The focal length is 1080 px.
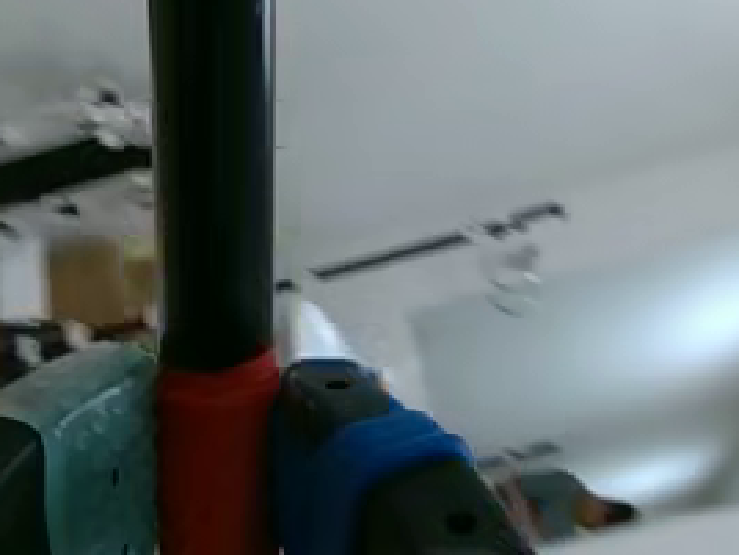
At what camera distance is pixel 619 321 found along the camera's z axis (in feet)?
8.675

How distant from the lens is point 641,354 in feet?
8.561

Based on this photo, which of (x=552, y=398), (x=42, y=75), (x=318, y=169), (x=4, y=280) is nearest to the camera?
(x=42, y=75)

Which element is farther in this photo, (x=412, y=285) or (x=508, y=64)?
(x=412, y=285)

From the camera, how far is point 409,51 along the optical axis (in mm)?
2087

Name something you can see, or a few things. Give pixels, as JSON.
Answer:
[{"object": "rod", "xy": [205, 37]}]

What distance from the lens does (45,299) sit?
7.219 feet

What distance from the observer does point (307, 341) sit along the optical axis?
2.305 metres

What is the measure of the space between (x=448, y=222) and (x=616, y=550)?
89.0 centimetres

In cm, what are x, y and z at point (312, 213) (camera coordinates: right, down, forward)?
(-13.6, -14.7, 257.7)

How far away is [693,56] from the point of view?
7.553ft

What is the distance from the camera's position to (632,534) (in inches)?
96.91

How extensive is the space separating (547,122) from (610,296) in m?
0.501

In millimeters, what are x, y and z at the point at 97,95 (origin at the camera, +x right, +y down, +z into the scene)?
(-449, -299, 1788)

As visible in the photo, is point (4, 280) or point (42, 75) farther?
point (4, 280)

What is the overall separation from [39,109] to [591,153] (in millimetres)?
1319

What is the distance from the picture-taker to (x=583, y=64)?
7.354 feet

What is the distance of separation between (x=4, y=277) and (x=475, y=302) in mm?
1142
